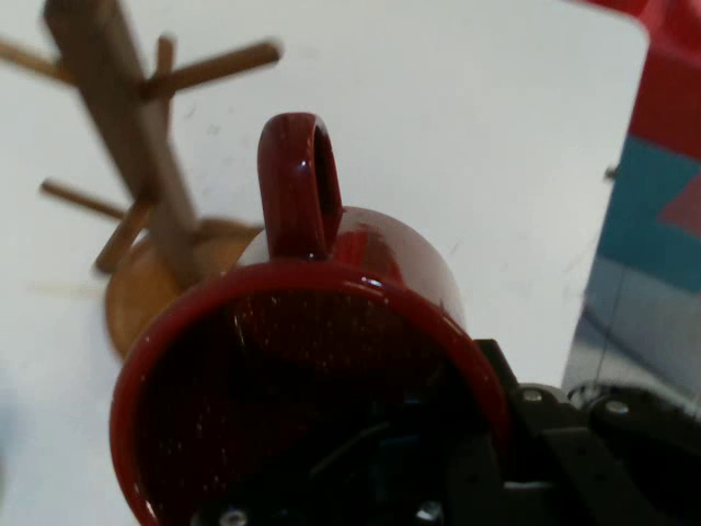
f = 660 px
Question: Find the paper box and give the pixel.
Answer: I don't see any paper box in this image.

